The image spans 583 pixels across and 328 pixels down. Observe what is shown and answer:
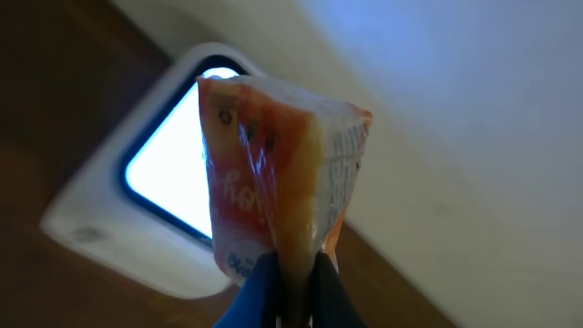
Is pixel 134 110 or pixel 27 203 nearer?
pixel 27 203

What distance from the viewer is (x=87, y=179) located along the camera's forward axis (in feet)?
0.40

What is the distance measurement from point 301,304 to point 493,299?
1.068 ft

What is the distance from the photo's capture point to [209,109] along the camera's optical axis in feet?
0.27

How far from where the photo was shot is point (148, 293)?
18.0 cm

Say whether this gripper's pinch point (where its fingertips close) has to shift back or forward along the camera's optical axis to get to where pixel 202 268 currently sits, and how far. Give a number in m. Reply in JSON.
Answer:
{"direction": "forward", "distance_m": 0.048}

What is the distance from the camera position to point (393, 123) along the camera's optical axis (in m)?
0.20

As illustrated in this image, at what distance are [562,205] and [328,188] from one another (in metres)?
0.20

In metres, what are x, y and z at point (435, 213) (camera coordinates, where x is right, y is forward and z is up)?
(0.123, 0.247, -0.042)

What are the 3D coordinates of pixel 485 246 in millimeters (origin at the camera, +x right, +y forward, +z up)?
(167, 250, -71)

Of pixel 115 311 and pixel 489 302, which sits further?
pixel 489 302

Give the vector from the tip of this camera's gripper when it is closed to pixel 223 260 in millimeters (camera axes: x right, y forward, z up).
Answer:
(-22, 4, 2)

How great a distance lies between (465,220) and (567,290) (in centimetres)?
10.8

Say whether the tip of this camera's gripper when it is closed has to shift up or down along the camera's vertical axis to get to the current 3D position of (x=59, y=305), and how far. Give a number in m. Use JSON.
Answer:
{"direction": "down", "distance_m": 0.040}

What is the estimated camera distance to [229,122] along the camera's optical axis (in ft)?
0.26

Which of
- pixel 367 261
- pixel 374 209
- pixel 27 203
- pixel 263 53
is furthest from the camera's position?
pixel 367 261

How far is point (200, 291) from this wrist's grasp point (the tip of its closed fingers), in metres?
0.08

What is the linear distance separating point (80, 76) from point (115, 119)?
0.109ft

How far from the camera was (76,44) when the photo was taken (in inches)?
7.47

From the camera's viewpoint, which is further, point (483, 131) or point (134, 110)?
point (134, 110)

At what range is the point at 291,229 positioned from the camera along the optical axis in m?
0.08

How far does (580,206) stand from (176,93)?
0.808 ft

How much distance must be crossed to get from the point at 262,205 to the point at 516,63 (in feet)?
0.48

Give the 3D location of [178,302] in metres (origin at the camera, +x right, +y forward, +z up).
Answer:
(-0.071, 0.189, -0.090)

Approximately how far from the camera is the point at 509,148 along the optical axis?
17.6cm

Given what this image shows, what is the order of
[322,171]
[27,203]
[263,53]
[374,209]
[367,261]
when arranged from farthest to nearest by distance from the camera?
[367,261]
[374,209]
[263,53]
[27,203]
[322,171]

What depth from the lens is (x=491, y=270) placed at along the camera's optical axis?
270mm
